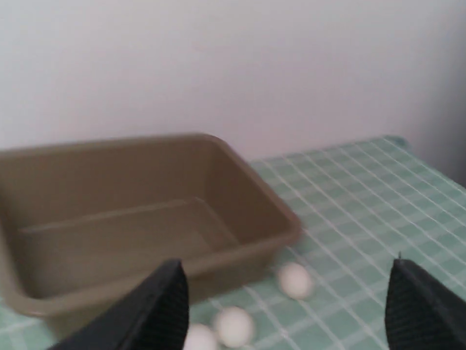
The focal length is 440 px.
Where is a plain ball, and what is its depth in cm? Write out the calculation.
Position in the image: (232, 324)
Endpoints: (216, 334), (252, 319)
Size in the image = √((252 − 216)² + (334 − 319)²) = 39 px
Actual size ≈ 3.8 cm
Depth = focal length × actual size ÷ size in the image = 440 × 3.8 ÷ 39 = 42.9 cm
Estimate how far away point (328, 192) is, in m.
0.728
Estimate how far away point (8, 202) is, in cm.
49.1
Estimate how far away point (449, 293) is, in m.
0.096
